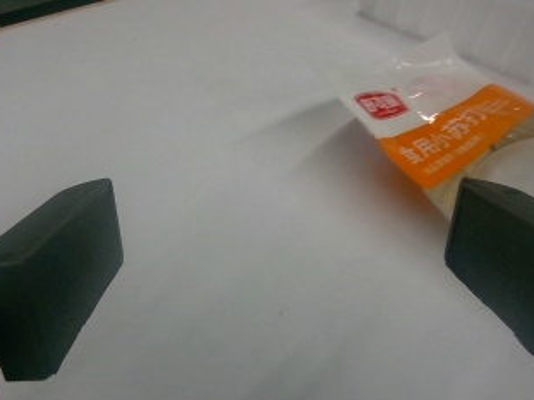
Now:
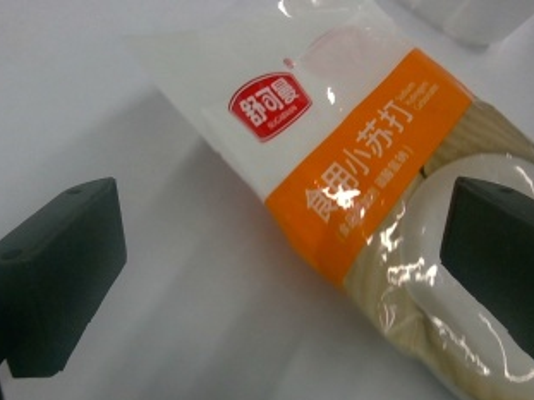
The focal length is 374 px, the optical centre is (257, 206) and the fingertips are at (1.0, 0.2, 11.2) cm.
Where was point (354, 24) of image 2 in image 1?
[445, 73]
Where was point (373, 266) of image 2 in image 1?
[449, 193]
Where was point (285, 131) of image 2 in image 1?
[390, 118]
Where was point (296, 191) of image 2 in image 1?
[395, 145]
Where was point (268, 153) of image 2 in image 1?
[378, 125]
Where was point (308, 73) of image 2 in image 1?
[408, 95]
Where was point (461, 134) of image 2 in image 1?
[526, 126]
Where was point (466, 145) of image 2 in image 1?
[530, 131]
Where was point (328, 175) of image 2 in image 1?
[418, 143]
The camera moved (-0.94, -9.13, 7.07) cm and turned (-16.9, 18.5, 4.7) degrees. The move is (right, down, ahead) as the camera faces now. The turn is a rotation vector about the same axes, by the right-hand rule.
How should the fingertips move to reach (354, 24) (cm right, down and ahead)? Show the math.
Same point in image 1: (445, 73)
Lens distortion: small
Without the rotation = (445, 73) rotated by (16.9, -18.5, -4.7) degrees = (312, -59)
Shift in y = -59 - 24 = -83 px
Pixels from centre = -59 - 206 = -265 px
Depth = (focal length × move down - pixels from centre × move ahead) / shift = (374 × (-9.13) - (-265) × 7.07) / (-83) = (-3414.62 - (-1873.55)) / (-83) = -1541.07 / (-83) = 18.6 cm
Right of the camera = (x - centre x) × depth / focal length = (354 - 257) × 18.6 / 374 = 4.8 cm
Down from the camera = (y - centre y) × depth / focal length = (24 - 206) × 18.6 / 374 = -9.1 cm
Offset = (right, down, depth) - fingertips = (4.8, -9.1, 18.6) - (1.0, 0.2, 11.2) = (3.8, -9.3, 7.4) cm
Between the fingers? no
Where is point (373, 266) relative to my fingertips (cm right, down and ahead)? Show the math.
Same point in image 1: (449, 193)
Lens distortion: small
Without the rotation = (449, 193) rotated by (16.9, -18.5, -4.7) degrees = (314, 74)
Shift in y = 74 - 266 = -192 px
Pixels from centre = 74 - 206 = -132 px
Depth = (focal length × move down - pixels from centre × move ahead) / shift = (374 × (-9.13) - (-132) × 7.07) / (-192) = (-3414.62 - (-933.24)) / (-192) = -2481.38 / (-192) = 12.9 cm
Right of the camera = (x - centre x) × depth / focal length = (373 - 257) × 12.9 / 374 = 4.0 cm
Down from the camera = (y - centre y) × depth / focal length = (266 - 206) × 12.9 / 374 = 2.1 cm
Offset = (right, down, depth) - fingertips = (4.0, 2.1, 12.9) - (1.0, 0.2, 11.2) = (3.0, 1.9, 1.7) cm
Between the fingers? no
